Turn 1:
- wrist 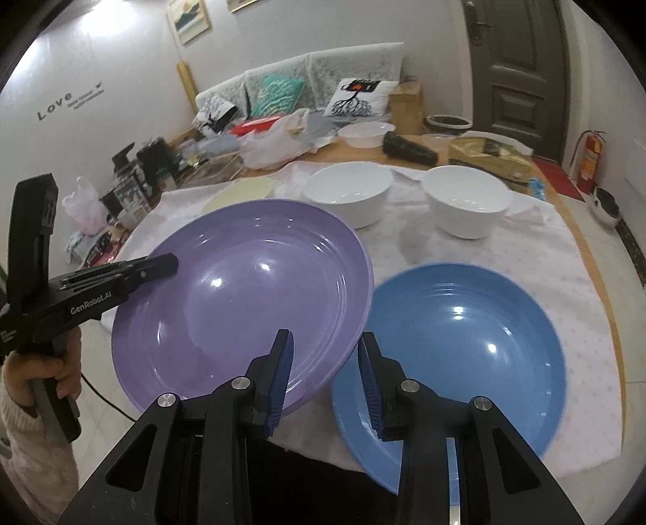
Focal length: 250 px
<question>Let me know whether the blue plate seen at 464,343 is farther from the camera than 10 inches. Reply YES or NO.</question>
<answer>NO</answer>
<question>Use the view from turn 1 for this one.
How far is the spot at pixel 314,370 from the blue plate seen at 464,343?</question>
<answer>Approximately 5.5 inches</answer>
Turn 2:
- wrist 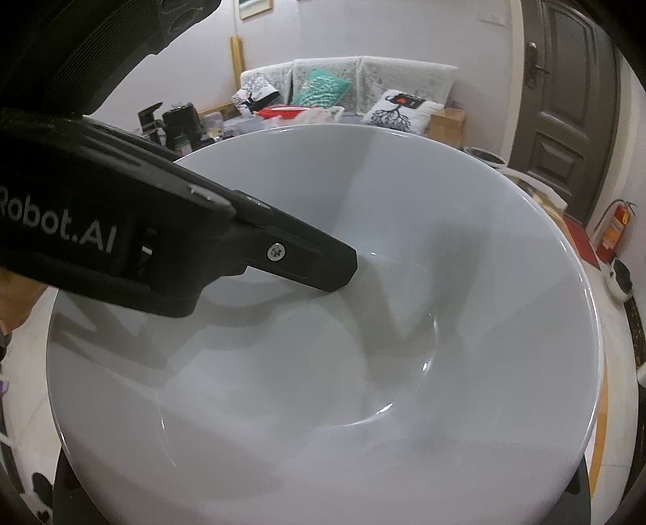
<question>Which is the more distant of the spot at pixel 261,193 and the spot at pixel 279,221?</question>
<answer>The spot at pixel 261,193</answer>
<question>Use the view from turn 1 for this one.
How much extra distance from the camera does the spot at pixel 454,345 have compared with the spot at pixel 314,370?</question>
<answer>Approximately 2.3 inches</answer>
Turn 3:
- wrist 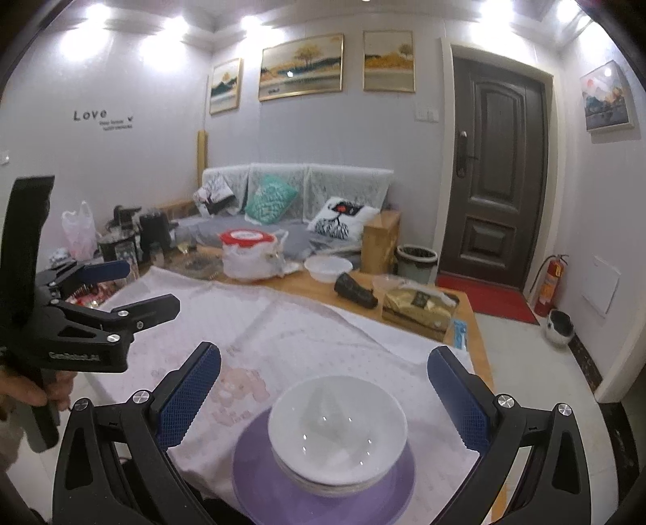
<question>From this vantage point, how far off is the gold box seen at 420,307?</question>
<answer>Approximately 18.9 inches</answer>
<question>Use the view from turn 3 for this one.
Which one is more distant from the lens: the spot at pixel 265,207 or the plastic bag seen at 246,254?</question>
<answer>The spot at pixel 265,207</answer>
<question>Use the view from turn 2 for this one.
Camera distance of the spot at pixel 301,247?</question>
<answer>Approximately 2.7 inches</answer>
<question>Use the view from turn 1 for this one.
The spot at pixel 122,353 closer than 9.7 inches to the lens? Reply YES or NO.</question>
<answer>YES</answer>
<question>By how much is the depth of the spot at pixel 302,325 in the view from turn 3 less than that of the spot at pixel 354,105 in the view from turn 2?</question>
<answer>35.5 inches</answer>
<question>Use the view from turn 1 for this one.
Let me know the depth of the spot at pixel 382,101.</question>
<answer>Approximately 44.4 inches</answer>
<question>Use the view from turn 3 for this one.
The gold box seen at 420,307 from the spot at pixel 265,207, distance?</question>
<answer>Approximately 63.6 inches</answer>
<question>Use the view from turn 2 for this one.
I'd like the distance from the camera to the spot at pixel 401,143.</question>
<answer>Approximately 3.1 inches</answer>
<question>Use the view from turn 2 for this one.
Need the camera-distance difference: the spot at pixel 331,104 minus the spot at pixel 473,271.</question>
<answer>Approximately 51.4 inches</answer>
